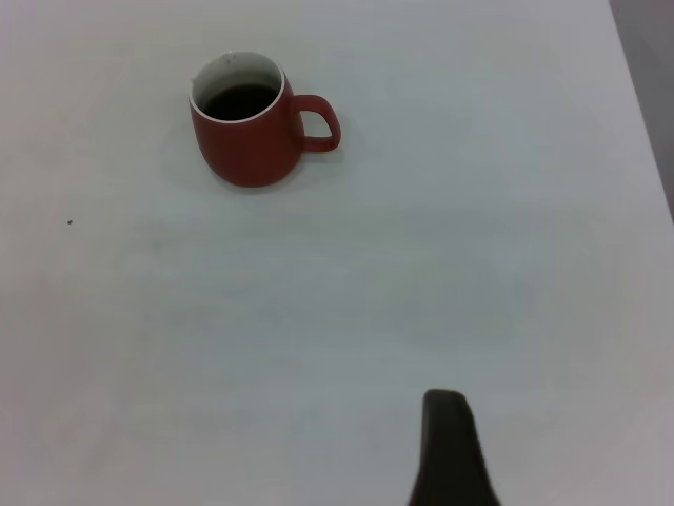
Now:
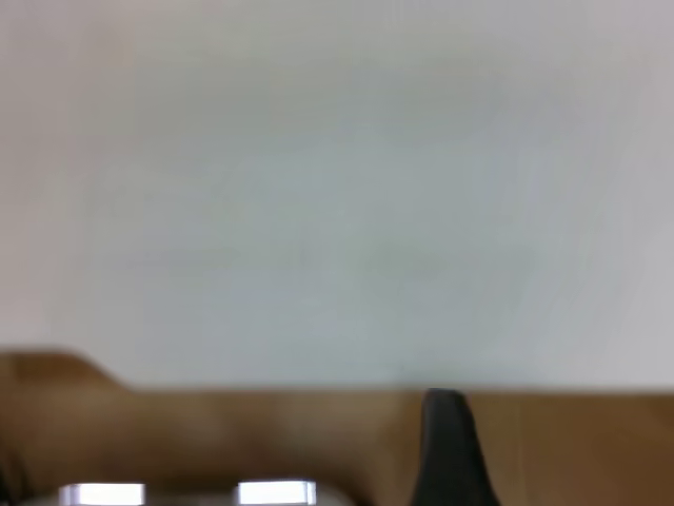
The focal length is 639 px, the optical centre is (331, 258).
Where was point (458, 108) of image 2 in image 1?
[443, 292]
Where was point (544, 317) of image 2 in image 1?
[540, 480]
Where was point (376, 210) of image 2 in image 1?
[376, 380]
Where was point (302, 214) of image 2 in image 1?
[309, 384]
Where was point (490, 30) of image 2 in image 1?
[465, 230]
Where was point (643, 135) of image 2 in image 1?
[608, 313]
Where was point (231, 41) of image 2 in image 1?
[250, 243]
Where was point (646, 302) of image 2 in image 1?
[634, 463]
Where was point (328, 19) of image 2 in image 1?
[330, 225]
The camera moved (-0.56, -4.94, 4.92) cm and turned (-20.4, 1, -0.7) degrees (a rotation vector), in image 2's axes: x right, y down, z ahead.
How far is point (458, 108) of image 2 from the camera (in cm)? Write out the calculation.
Match in image 1: (443, 292)
Lens distortion: small
Corrected for the turn = (443, 292) rotated by (20.4, -1, 0.7) degrees = (437, 60)
Parallax in y = 60 - 108 = -48 px
Pixels from centre = 60 - 258 = -198 px
Depth = (focal length × move down - pixels from centre × move ahead) / parallax = (639 × (-4.94) - (-198) × 4.92) / (-48) = (-3156.66 - (-974.16)) / (-48) = -2182.5 / (-48) = 45.5 cm
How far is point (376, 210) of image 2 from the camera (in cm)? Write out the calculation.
Match in image 1: (376, 380)
Lens distortion: small
Corrected for the turn = (376, 380) rotated by (20.4, -1, 0.7) degrees = (364, 150)
Parallax in y = 150 - 210 = -60 px
Pixels from centre = 150 - 258 = -108 px
Depth = (focal length × move down - pixels from centre × move ahead) / parallax = (639 × (-4.94) - (-108) × 4.92) / (-60) = (-3156.66 - (-531.36)) / (-60) = -2625.3 / (-60) = 43.8 cm
